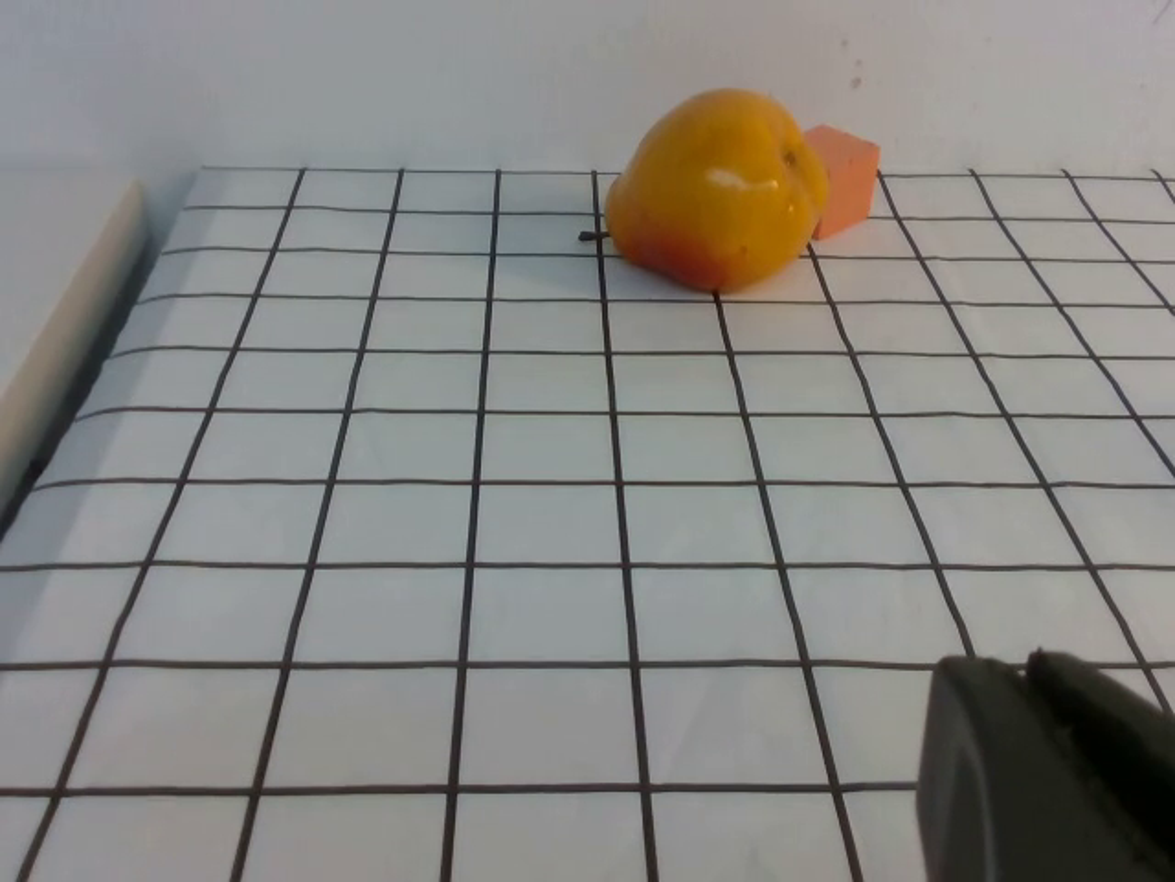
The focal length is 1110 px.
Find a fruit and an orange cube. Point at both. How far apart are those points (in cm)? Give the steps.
Fruit: at (720, 197), depth ≈ 42.0 cm
Orange cube: at (850, 157), depth ≈ 48.2 cm
Offset in the image plane ≈ 7.0 cm
Depth offset = 48.2 − 42.0 = 6.2 cm
Straight-line distance = √(offset in the image plane² + depth offset²) = √(7.0² + 6.2²) = 9.4 cm
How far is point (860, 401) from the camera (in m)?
0.397
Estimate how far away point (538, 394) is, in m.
0.395
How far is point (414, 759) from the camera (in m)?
0.275
